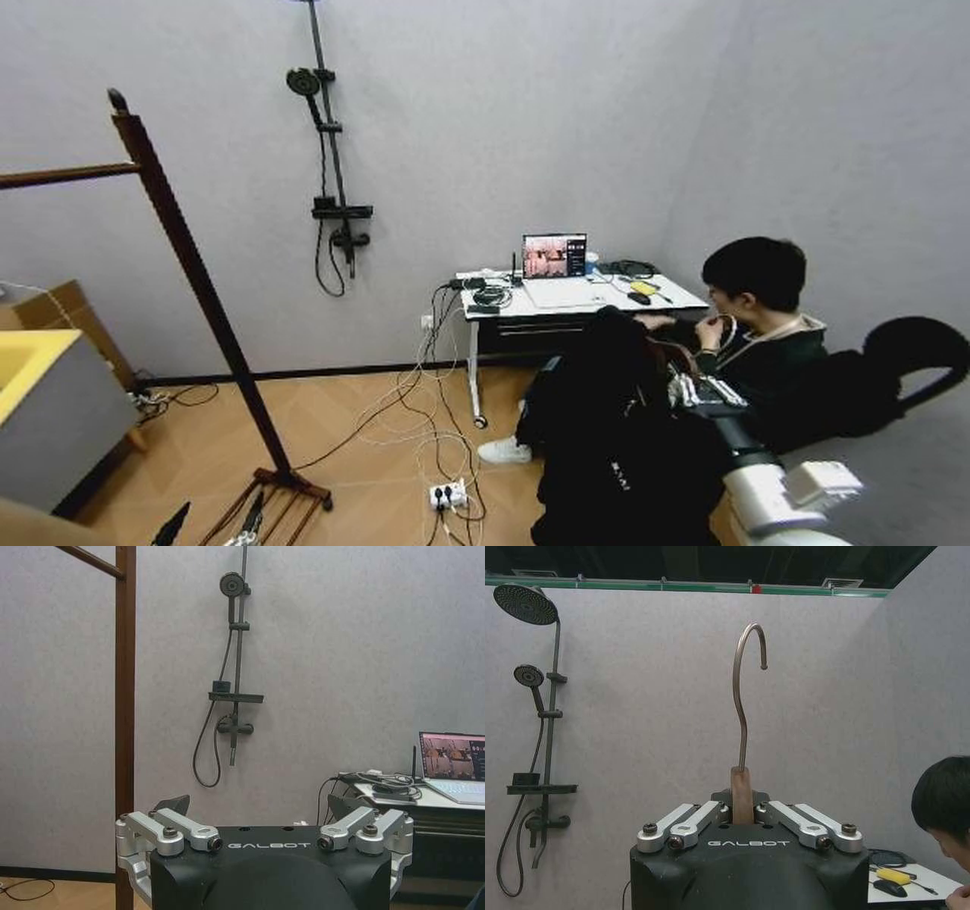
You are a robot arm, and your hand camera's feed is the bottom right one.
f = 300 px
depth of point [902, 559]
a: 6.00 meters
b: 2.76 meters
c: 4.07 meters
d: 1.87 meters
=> c
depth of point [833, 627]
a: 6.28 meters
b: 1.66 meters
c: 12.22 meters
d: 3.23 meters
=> b
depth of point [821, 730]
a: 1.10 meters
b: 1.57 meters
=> b
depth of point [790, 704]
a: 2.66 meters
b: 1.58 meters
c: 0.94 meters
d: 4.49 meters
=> b
